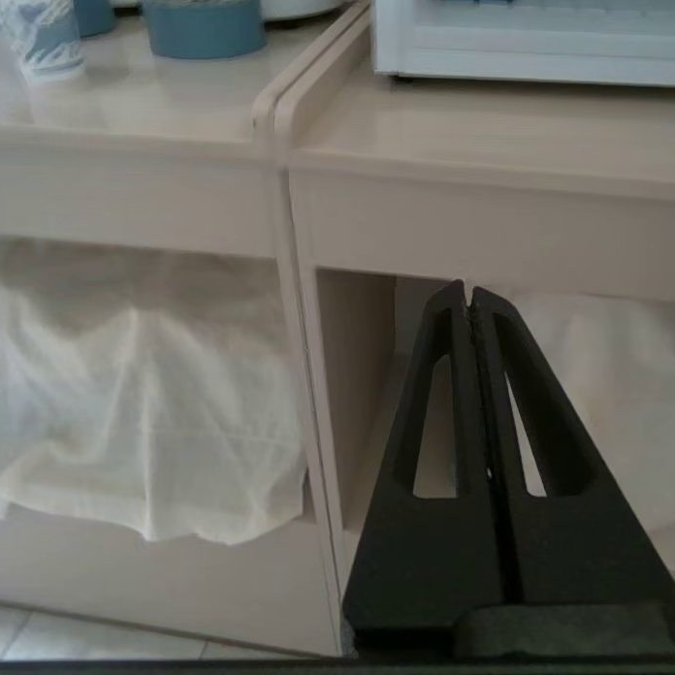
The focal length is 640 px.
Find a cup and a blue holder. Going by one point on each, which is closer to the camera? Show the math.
Cup: pixel (36, 41), depth ≈ 54.6 cm
Blue holder: pixel (204, 14), depth ≈ 61.0 cm
Depths: 54.6 < 61.0
Closer to the camera: cup
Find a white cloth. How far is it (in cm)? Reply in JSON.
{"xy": [66, 372], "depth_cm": 79.7}
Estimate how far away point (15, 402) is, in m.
0.842
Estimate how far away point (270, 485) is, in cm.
78.8
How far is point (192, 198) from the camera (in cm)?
51.3
